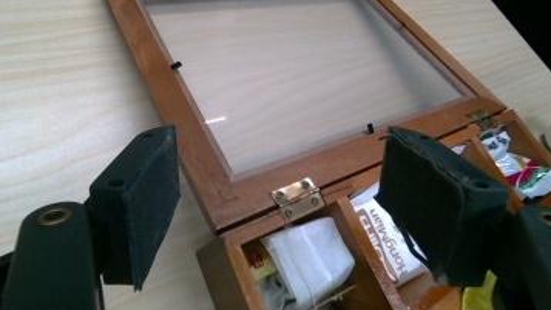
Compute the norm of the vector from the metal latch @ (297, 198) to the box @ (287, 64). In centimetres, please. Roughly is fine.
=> Roughly 14cm in a straight line.
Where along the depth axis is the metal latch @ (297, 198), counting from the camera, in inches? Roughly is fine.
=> The metal latch @ (297, 198) sits about 6in away.
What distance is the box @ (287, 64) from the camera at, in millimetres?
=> Around 270mm.
